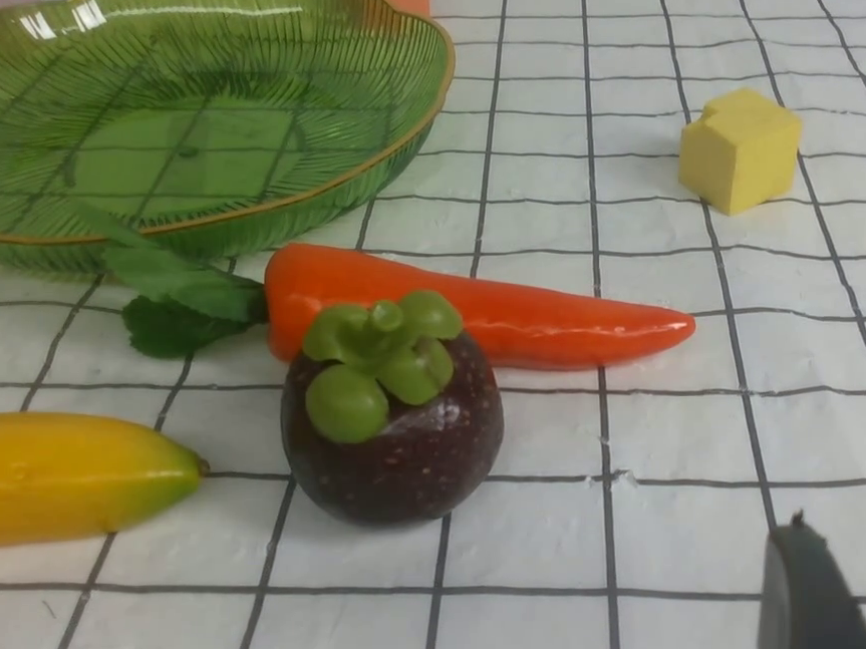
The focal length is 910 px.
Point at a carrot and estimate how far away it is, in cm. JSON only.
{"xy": [539, 327], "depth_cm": 31.7}
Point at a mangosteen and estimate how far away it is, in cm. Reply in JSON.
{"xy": [391, 397], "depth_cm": 24.6}
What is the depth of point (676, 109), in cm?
47.4
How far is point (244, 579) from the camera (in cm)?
26.6
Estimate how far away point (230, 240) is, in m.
0.36
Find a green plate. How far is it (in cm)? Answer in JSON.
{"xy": [222, 113], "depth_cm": 46.8}
